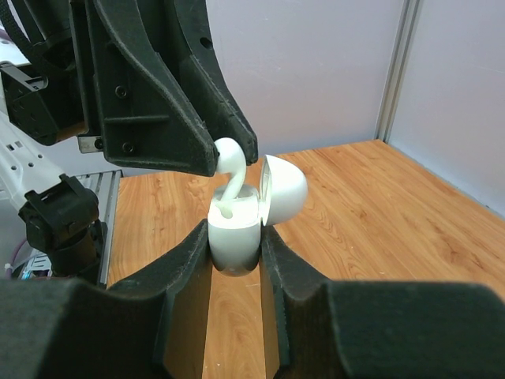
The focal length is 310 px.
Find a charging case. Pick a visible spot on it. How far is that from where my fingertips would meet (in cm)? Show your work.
Where the fingertips would meet: pixel (236, 228), depth ≈ 14.9 cm
Charging case: pixel (235, 220), depth ≈ 11.4 cm
Forward = object depth − fingertip depth = 11.4 − 14.9 = -3.5 cm
Right of the fingertips ≈ 0.1 cm
Down from the fingertips ≈ -0.7 cm
Total distance = √(forward² + right² + down²) = √((-3.5)² + 0.1² + (-0.7)²) = 3.6 cm
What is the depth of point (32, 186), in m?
0.38
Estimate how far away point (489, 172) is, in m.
0.62
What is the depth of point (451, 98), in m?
0.68
